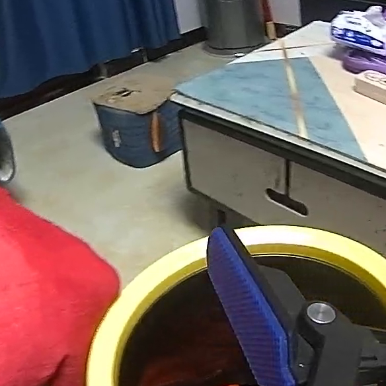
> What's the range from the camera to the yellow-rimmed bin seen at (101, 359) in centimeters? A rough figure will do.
approx. 29cm
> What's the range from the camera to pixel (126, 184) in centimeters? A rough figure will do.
approx. 139cm
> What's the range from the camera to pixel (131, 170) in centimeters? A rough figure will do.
approx. 146cm
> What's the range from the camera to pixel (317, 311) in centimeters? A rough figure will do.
approx. 9cm
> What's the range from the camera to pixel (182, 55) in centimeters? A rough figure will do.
approx. 242cm
